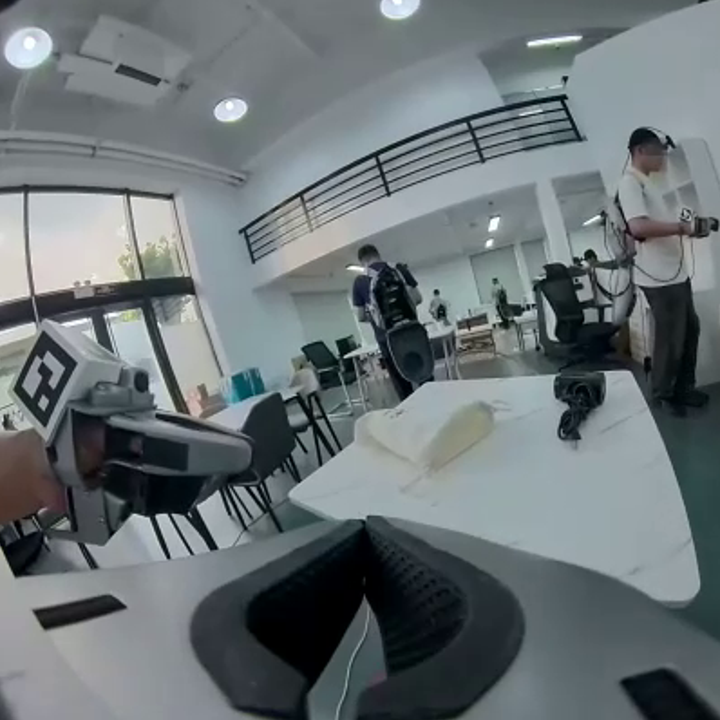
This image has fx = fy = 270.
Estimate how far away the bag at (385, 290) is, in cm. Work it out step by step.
True size ≈ 42.7 cm
Edges: (379, 271), (397, 324)
Size in pixels = sqrt((397 - 379)^2 + (324 - 271)^2) = 56 px
Depth = focal length * true size / size in pixels = 270 * 42.7 / 56 = 205.9 cm
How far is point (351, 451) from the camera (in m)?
0.710
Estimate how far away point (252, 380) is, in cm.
384.0
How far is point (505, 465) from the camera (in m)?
0.472
